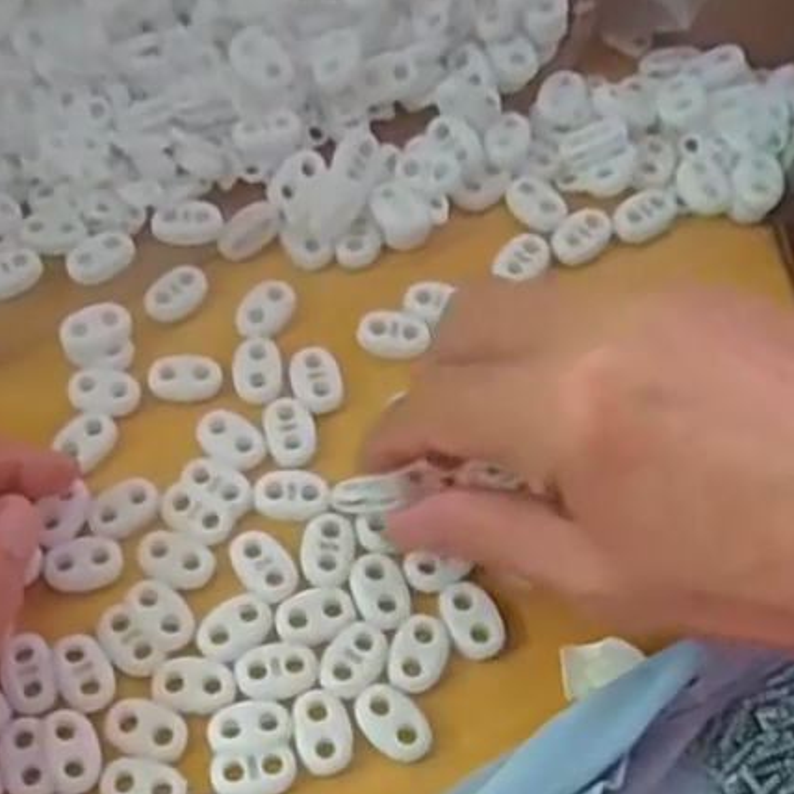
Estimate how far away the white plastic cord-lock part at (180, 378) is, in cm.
34.9
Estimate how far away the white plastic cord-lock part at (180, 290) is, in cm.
36.5
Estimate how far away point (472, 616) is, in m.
0.312
